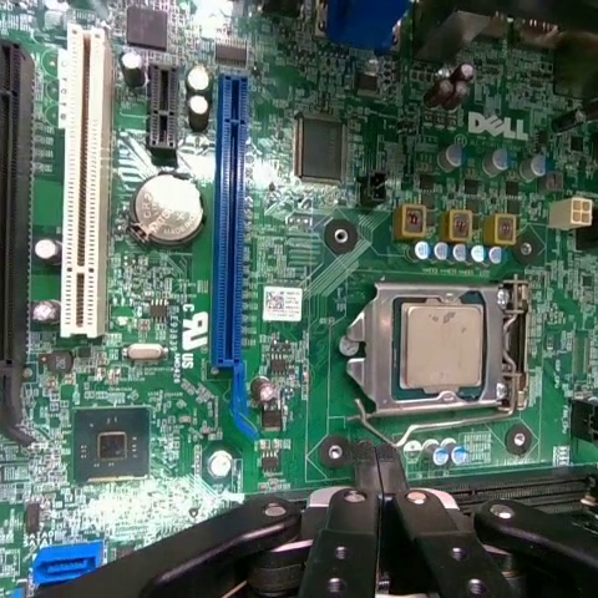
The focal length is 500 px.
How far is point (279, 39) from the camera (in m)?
0.166
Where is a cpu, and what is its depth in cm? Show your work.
Pixel: (444, 345)
Opposite edges: (442, 304), (442, 389)
Span in pixels = 389 − 304 = 85 px
Actual span ≈ 3.1 cm
Depth = focal length × actual span / span in pixels = 500 × 3.1 / 85 = 18.2 cm
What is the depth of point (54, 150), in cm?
14.6
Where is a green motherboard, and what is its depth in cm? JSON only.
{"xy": [292, 424], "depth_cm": 17.0}
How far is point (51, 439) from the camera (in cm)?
14.8
